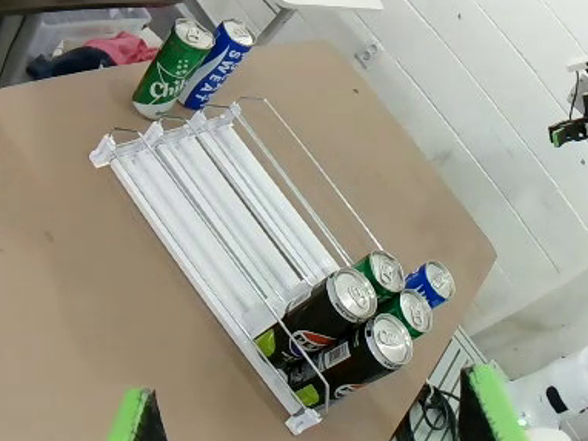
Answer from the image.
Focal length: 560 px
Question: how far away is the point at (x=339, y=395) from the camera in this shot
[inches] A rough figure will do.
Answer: 22 inches.

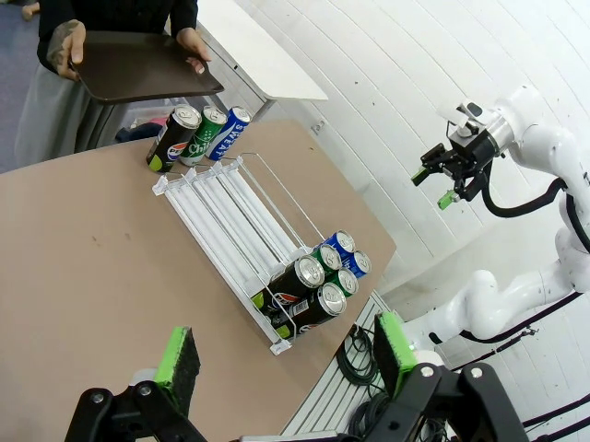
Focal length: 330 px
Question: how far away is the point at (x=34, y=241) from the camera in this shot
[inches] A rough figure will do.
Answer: 15 inches.

